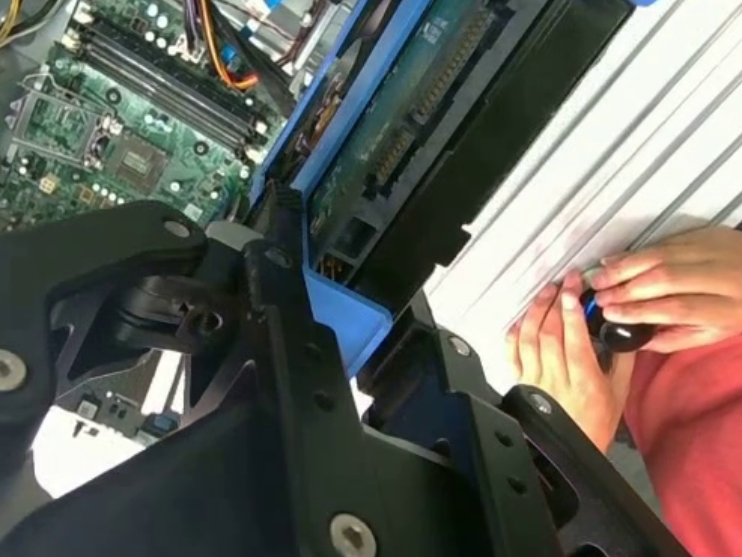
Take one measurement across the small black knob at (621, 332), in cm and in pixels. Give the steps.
Actual span ≈ 5.8 cm
Endpoints: (582, 308), (644, 346)
Span in the image = √((644 - 582)² + (346 - 308)²) = 73 px
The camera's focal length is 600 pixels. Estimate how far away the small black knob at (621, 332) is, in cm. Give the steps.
Depth = focal length · actual span / span in the image = 600 · 5.8 / 73 = 47.7 cm
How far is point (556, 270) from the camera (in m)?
0.530
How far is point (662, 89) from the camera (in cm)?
45.0
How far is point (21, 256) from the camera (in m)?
0.087
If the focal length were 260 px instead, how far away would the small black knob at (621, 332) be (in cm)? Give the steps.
Depth = focal length · actual span / span in the image = 260 · 5.8 / 73 = 20.7 cm
